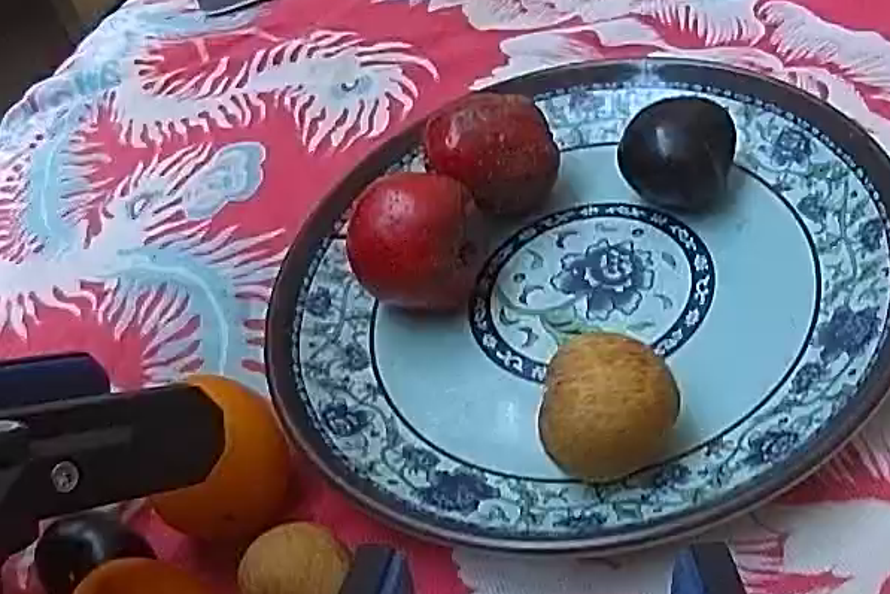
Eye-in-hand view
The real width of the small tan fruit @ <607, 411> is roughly 1.0 inches.
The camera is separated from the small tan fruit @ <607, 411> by 6.4 inches.
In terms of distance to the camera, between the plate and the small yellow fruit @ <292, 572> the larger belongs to the plate.
